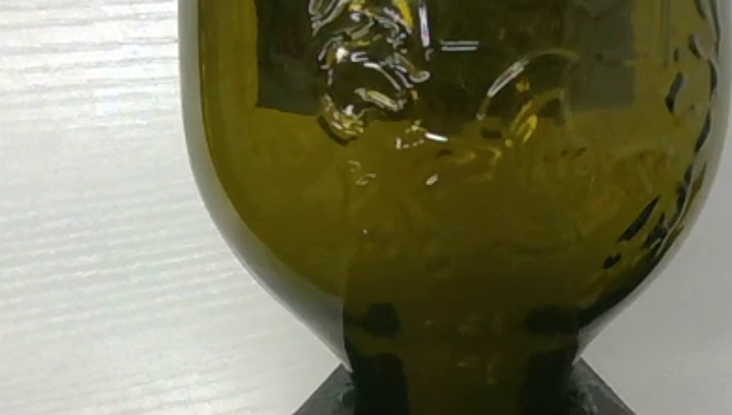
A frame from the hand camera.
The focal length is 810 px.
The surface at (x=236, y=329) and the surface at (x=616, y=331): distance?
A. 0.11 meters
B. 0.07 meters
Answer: A. 0.11 meters
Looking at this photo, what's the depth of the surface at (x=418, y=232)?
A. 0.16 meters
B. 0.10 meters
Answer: B. 0.10 meters
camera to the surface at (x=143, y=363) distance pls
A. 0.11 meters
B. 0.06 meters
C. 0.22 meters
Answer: C. 0.22 meters
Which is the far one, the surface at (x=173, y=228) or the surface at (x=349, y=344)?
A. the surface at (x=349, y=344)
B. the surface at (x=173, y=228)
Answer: B. the surface at (x=173, y=228)
